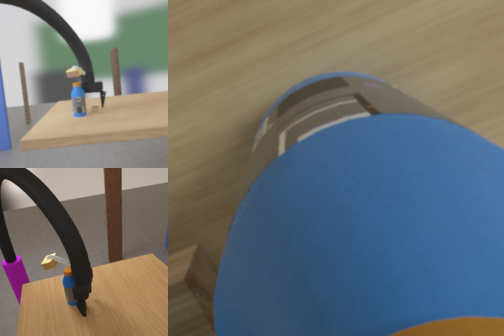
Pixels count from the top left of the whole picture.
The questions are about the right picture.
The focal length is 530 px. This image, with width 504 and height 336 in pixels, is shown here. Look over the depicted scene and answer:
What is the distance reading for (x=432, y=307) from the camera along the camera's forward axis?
0.156ft

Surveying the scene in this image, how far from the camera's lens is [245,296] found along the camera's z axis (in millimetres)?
62

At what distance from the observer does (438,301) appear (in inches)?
1.88

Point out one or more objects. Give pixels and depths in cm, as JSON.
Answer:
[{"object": "cube", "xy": [168, 314], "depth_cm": 13.8}, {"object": "bottle", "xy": [402, 254], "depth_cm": 5.2}]

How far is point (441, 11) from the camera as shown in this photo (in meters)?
0.149
